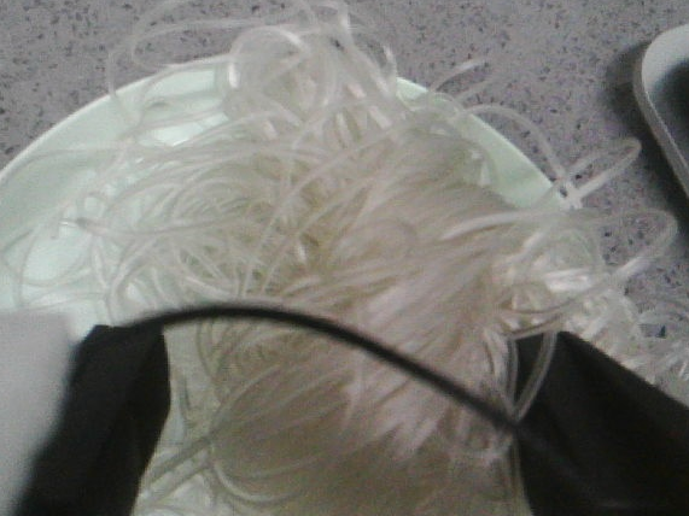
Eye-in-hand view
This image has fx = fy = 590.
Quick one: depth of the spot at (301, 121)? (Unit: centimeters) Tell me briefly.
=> Close to 13 cm.
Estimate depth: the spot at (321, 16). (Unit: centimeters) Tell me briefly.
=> 19 cm from the camera.
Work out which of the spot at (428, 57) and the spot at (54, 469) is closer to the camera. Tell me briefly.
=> Closer: the spot at (54, 469)
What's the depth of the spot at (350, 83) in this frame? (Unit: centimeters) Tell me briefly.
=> Roughly 14 cm.
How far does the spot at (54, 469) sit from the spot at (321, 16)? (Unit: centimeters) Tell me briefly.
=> About 15 cm, straight-line.
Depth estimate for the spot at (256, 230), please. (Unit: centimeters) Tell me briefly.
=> About 13 cm from the camera.
